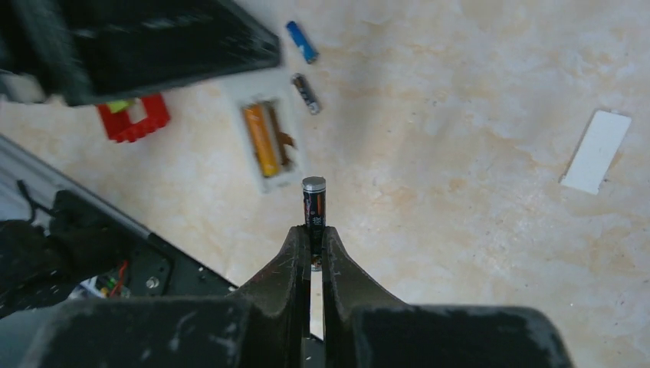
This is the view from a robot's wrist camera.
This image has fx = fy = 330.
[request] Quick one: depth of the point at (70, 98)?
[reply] 11.2 cm
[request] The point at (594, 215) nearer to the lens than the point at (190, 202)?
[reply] Yes
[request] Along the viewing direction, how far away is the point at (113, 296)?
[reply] 43.2 cm
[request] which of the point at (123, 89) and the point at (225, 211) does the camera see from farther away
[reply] The point at (225, 211)
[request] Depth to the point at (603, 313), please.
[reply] 27.0 cm
